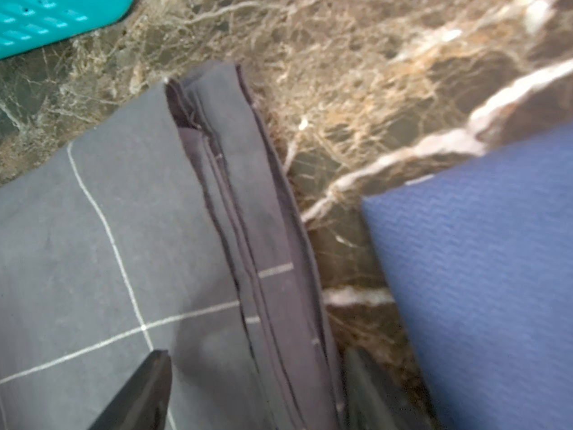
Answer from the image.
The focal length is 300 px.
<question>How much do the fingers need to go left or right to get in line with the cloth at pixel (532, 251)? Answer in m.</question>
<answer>Right: 0.066 metres.</answer>
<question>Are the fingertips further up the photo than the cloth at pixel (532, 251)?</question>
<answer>No.</answer>
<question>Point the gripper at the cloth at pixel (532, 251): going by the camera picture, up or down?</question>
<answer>Up.</answer>
